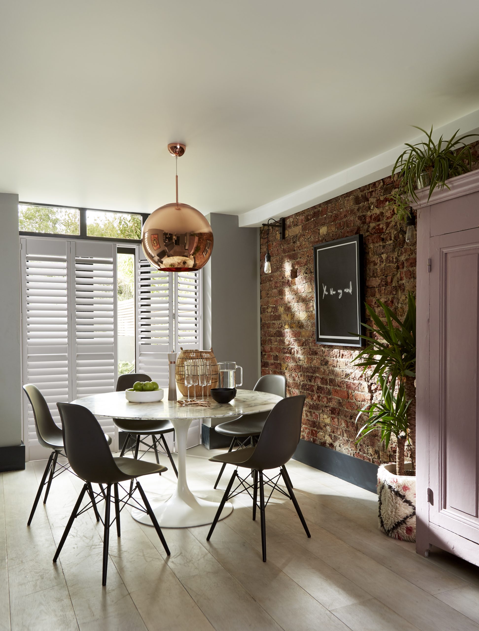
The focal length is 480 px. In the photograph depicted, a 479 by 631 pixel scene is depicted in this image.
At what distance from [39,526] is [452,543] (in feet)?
7.92

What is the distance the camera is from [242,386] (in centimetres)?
505

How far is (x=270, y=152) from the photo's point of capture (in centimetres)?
327

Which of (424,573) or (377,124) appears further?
(377,124)

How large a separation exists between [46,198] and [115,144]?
1693mm

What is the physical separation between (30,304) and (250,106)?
2.98 meters

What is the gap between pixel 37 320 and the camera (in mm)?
4547

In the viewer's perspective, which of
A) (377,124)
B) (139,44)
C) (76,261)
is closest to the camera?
(139,44)

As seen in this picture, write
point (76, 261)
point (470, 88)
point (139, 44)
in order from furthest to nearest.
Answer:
point (76, 261) > point (470, 88) > point (139, 44)

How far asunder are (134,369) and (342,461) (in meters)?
2.37

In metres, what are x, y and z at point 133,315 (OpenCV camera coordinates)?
(-1.14, 0.00, 5.16)

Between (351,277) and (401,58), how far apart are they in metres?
1.84

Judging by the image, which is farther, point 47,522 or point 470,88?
point 47,522

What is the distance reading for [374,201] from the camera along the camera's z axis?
11.8 feet

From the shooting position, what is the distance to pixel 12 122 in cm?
276

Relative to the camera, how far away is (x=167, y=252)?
107 inches

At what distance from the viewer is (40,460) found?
4.50 meters

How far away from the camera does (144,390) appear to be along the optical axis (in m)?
3.16

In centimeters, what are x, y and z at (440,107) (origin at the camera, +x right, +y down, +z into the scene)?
(110, -114, 262)

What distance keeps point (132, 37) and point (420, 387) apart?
2190mm

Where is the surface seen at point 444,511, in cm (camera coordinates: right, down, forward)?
(105, 101, 247)

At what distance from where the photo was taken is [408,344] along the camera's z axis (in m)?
2.96
